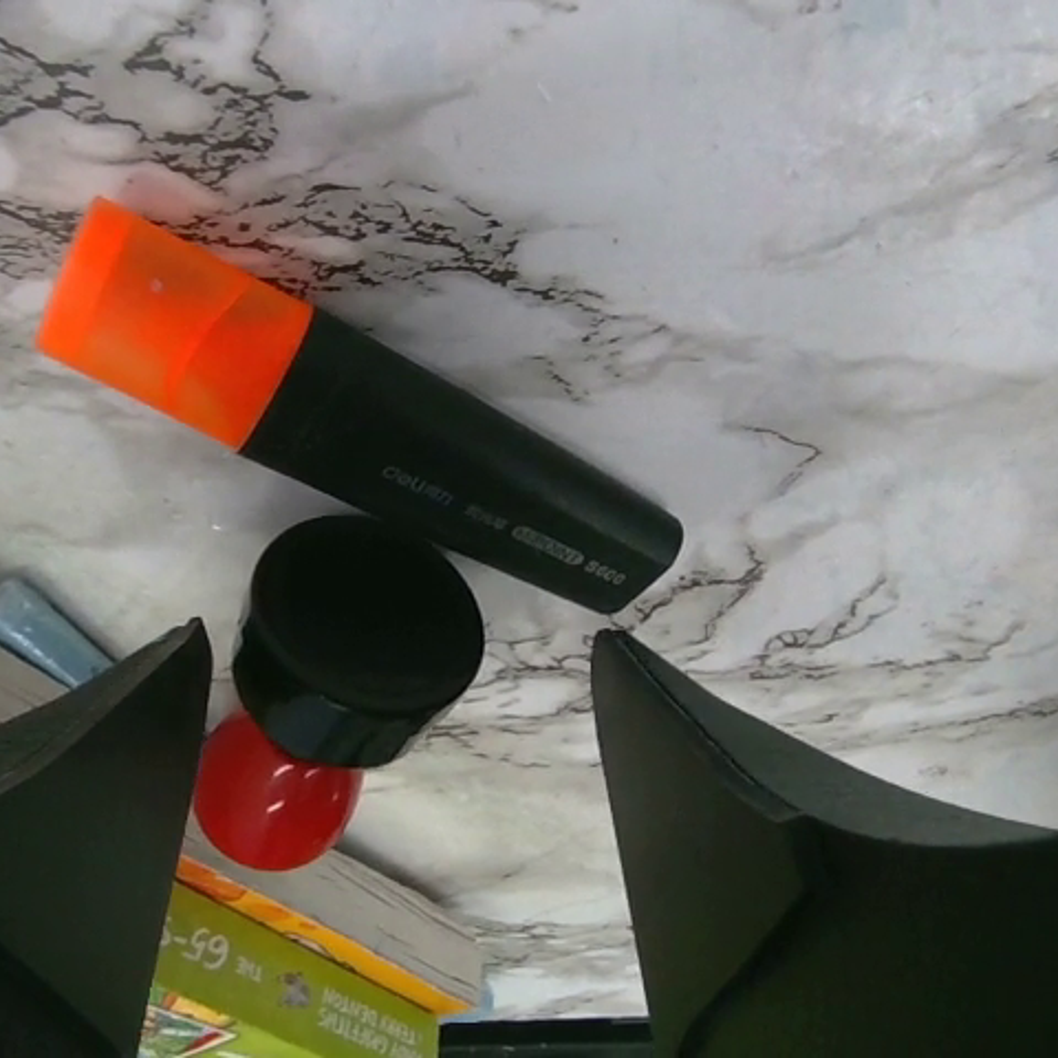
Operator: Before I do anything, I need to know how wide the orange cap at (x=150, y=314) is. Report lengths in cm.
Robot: 3.2
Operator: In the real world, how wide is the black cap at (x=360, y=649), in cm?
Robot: 4.2
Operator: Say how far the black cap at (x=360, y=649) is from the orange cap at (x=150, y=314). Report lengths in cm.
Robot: 5.8
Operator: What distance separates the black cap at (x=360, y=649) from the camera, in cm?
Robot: 13.7
